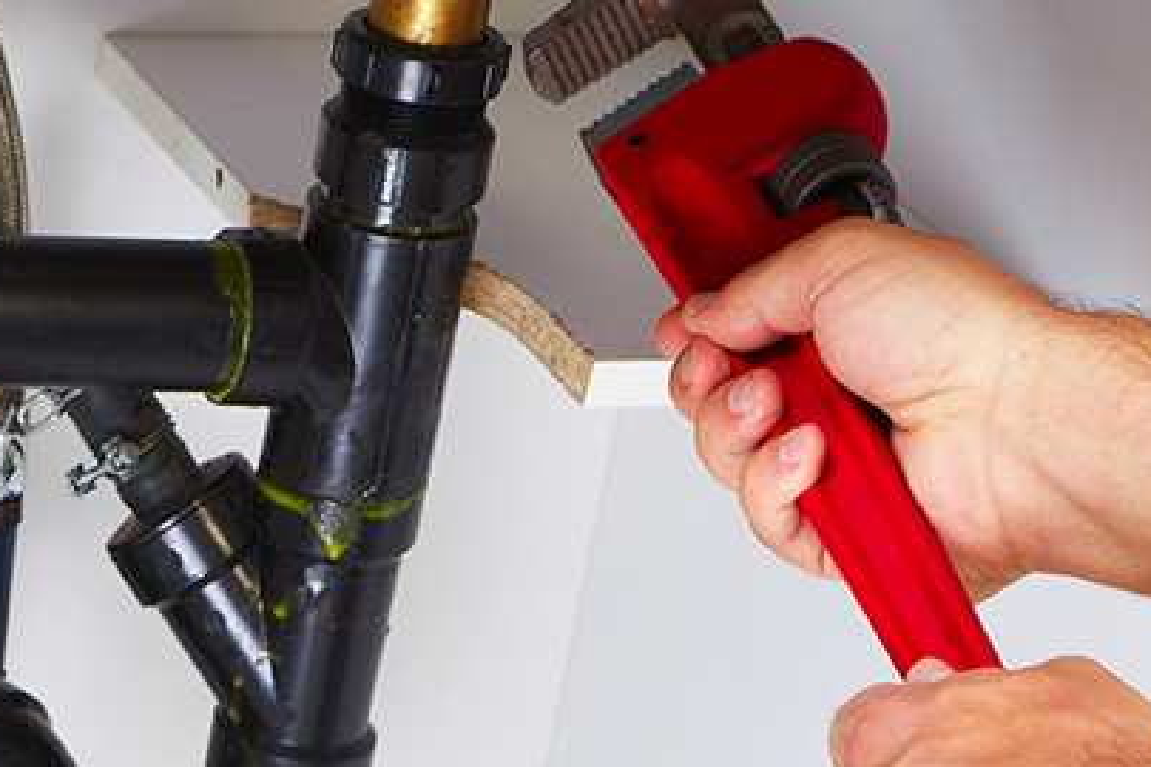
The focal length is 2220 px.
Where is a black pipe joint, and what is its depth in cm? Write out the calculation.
Location: (208, 586)
Edges: (203, 470), (248, 722)
Apparent size = √((248 − 203)² + (722 − 470)²) = 256 px
Physical size ≈ 7.5 cm
Depth = focal length × physical size / apparent size = 2220 × 7.5 / 256 = 65.0 cm
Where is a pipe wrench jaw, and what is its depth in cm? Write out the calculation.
Location: (743, 157)
Edges: (618, 203), (882, 109)
Apparent size = √((882 − 618)² + (203 − 109)²) = 280 px
Physical size ≈ 8.0 cm
Depth = focal length × physical size / apparent size = 2220 × 8.0 / 280 = 63.4 cm
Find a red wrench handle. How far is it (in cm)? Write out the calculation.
Location: (731, 231)
Edges: (703, 78), (959, 668)
Apparent size = √((959 − 703)² + (668 − 78)²) = 643 px
Physical size ≈ 18.2 cm
Depth = focal length × physical size / apparent size = 2220 × 18.2 / 643 = 62.8 cm
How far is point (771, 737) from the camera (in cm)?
92.0
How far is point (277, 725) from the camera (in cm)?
66.5
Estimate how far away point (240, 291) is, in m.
0.59
